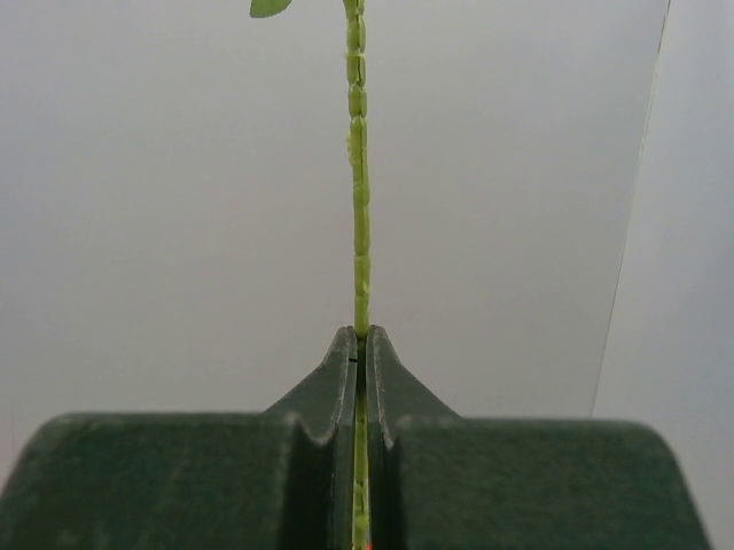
(1) Which is nearer to the camera, would you say: the surface at (344, 512) or the surface at (697, 423)?
Solution: The surface at (344, 512)
(2) How far away does the surface at (583, 155) sit from the point where this was shot? [inches] Round it.
Solution: 21 inches
(3) Camera distance of the surface at (44, 22)? [inches] Round it.
Solution: 19 inches
(4) The surface at (641, 164) is how far from the camera? [inches] Round it.
Solution: 21 inches
(5) Where along the depth axis is the surface at (669, 160), counting from the camera? [inches] Round it.
Solution: 19 inches
(6) Give me the range from the camera to the surface at (86, 181). [inches] Round it.
Solution: 21 inches
(7) Give me the direct distance from the surface at (583, 155) to the surface at (669, 160). [inches] Round it.
Solution: 3 inches
